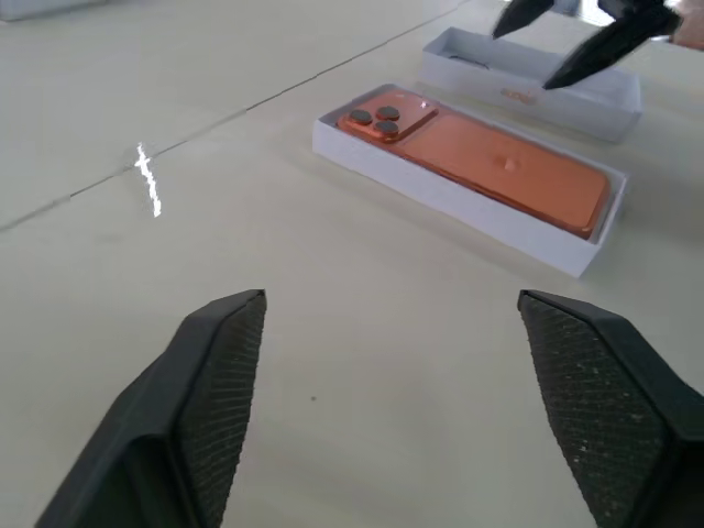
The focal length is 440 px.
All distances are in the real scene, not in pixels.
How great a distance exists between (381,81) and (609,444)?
364 mm

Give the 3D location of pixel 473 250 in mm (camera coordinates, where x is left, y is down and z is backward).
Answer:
(-64, -9, -229)

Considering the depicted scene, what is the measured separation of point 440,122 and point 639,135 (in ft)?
0.63

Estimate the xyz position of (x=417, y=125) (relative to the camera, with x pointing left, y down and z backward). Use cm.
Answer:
(-4.1, -9.2, -27.9)

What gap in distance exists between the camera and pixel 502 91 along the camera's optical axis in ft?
1.23

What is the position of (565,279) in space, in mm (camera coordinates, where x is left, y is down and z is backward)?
(-109, 6, -220)

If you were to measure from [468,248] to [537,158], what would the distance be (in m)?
0.09

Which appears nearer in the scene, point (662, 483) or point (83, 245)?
point (662, 483)

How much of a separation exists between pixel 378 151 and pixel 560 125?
0.625ft

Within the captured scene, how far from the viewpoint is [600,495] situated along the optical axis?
0.230ft

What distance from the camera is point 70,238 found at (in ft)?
0.67

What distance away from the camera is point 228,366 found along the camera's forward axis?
0.07 meters

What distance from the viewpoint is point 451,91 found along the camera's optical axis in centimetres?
38.3

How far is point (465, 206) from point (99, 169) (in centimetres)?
20.9

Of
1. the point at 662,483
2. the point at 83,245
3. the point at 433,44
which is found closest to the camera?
the point at 662,483

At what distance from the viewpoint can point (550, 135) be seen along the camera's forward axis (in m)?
0.34

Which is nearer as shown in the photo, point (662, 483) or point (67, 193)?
point (662, 483)

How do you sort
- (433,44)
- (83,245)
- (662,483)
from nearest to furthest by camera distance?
(662,483)
(83,245)
(433,44)

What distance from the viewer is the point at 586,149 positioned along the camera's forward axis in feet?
1.07

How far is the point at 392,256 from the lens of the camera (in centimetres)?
21.9

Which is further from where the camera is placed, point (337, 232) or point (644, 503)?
point (337, 232)

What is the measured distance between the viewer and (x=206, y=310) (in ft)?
0.27

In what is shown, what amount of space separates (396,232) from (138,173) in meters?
0.15
